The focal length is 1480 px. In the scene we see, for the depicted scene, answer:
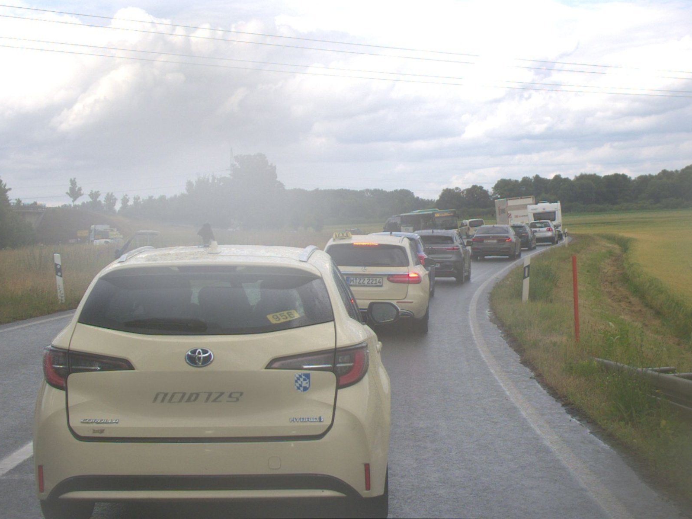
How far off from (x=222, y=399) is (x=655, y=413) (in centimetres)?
550

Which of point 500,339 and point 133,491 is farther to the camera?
point 500,339

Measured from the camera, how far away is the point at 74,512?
656 cm

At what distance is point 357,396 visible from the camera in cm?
673

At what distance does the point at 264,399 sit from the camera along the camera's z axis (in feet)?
21.3

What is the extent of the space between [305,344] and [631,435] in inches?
187

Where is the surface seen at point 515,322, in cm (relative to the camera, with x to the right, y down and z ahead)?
(279, 103, 2439)

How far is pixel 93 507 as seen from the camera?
6.69m

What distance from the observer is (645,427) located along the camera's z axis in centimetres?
1110

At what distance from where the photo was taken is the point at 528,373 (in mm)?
15999

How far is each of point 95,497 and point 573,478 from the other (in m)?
3.59

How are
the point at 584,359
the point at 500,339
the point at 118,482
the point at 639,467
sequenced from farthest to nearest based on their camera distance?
the point at 500,339 → the point at 584,359 → the point at 639,467 → the point at 118,482

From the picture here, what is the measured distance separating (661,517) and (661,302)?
116 feet

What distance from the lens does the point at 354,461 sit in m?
6.57

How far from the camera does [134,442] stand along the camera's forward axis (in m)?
6.54

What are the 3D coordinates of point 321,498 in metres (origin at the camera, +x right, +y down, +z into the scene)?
(-0.11, 1.06, 6.65)

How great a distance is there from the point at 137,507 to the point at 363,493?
1030 millimetres

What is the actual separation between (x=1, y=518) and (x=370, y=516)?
7.77 feet

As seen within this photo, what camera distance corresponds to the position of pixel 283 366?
6584mm

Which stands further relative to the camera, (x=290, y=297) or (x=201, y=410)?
(x=290, y=297)

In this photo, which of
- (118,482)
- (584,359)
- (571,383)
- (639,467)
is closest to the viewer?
(118,482)

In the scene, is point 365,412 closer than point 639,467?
Yes

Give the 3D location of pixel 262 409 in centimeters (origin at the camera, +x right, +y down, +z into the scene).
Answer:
(-37, 66, 655)
